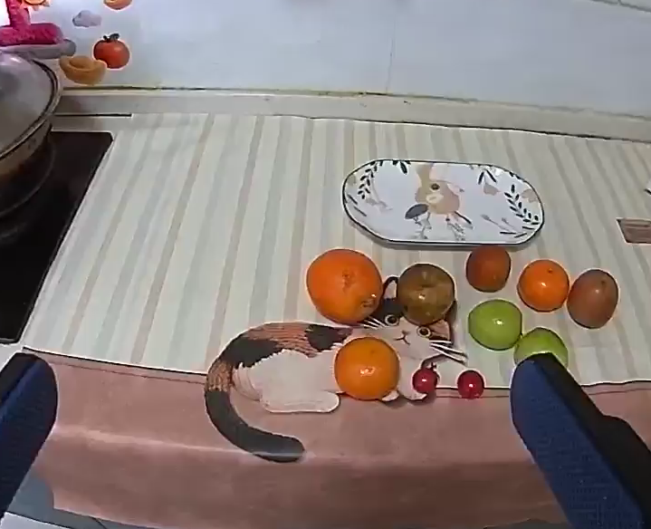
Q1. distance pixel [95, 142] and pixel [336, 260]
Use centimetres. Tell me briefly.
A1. The distance is about 47.1 cm.

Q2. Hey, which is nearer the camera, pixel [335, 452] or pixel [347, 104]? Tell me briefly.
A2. Pixel [335, 452] sits closer.

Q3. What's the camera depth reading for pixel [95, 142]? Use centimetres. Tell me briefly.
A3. It's 80.5 cm away.

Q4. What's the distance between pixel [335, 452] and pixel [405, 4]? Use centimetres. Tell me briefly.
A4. Somewhere around 59.9 cm.

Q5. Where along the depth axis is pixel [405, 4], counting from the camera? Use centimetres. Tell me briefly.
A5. 72.8 cm.

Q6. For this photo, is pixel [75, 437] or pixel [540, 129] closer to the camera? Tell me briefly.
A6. Pretty sure it's pixel [75, 437].

